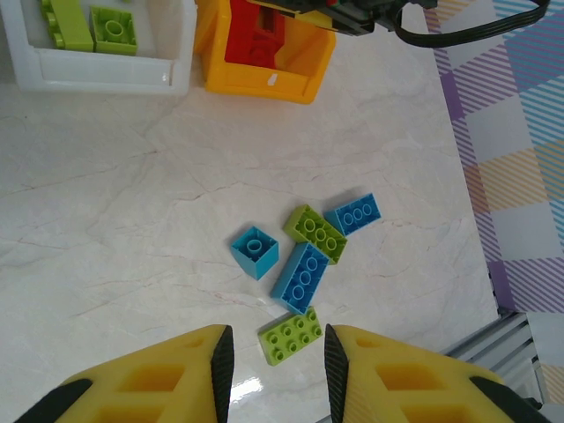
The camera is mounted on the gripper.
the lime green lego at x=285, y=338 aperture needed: 0.03 m
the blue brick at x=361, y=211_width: 0.03 m
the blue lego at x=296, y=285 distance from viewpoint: 0.33 m
